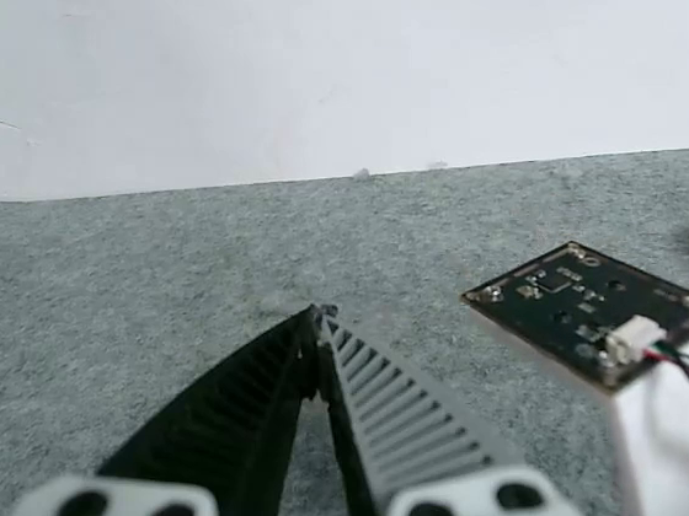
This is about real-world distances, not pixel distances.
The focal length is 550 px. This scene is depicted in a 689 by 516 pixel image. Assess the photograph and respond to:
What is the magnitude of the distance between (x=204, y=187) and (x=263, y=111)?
9.3cm

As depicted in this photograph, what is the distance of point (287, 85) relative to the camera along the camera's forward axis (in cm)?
43.6

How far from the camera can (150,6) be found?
1.337 feet

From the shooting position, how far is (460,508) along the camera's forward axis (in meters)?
0.07

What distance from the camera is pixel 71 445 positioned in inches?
10.69

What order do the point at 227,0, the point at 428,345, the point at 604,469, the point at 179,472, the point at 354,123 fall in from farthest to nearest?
the point at 354,123 > the point at 227,0 > the point at 428,345 > the point at 604,469 > the point at 179,472

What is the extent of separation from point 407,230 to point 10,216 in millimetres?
356

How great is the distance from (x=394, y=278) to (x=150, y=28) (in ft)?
0.88

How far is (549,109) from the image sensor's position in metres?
0.44

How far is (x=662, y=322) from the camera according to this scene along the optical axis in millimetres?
126

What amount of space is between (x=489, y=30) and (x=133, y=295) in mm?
313

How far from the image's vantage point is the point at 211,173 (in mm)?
487

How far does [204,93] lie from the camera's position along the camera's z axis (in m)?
0.44

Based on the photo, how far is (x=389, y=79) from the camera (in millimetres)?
429

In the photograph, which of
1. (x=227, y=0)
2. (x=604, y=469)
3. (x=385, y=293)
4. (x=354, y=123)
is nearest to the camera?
(x=604, y=469)

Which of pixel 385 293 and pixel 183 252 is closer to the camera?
pixel 385 293

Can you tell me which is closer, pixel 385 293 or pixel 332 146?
pixel 385 293

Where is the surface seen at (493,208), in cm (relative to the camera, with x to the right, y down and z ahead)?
(10.9, -3.7, 40.8)

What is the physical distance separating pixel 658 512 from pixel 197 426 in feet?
0.32

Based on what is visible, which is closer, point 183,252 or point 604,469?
point 604,469

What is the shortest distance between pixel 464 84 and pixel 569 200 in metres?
0.12

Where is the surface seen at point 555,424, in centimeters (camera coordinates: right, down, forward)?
(9.4, 7.4, 25.1)

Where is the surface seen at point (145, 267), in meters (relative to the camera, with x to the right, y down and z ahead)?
(-0.143, 0.007, 0.397)
